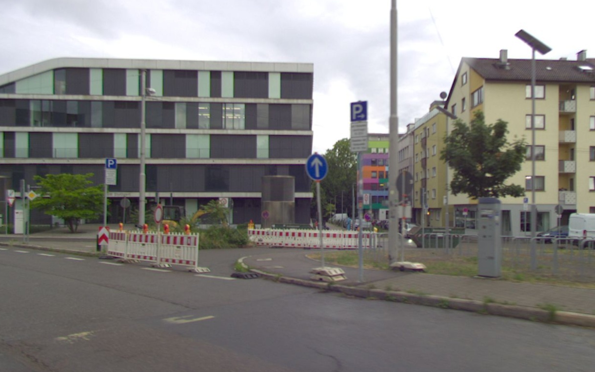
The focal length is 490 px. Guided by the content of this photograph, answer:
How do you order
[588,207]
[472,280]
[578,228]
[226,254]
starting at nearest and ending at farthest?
[472,280] < [226,254] < [578,228] < [588,207]

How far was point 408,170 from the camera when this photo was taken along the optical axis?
7639cm

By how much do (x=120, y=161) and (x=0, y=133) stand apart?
1348cm

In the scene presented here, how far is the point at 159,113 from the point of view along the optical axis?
58.6 meters

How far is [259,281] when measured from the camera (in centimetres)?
1326

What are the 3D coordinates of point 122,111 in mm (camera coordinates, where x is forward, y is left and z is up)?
(58299, 19980, 8262)

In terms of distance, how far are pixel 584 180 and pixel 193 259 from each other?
41.0 metres

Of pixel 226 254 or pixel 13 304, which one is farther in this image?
pixel 226 254

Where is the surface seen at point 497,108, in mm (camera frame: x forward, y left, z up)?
(43395, -18375, 6873)

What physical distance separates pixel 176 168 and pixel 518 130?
36.2m

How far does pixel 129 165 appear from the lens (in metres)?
58.2

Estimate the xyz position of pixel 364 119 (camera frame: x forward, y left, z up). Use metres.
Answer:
(10.21, -1.43, 1.37)

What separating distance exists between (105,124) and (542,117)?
4707cm

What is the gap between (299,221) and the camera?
188 ft

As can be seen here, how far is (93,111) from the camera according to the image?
58.4m

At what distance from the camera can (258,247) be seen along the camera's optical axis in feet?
103

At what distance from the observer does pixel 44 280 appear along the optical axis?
1623cm

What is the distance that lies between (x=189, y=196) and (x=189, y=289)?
43992mm

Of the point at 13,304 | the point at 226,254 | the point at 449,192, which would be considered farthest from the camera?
the point at 226,254

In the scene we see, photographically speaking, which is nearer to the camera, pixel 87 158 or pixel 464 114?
pixel 464 114

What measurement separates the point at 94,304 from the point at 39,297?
2373 millimetres

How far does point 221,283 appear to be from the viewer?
14428mm
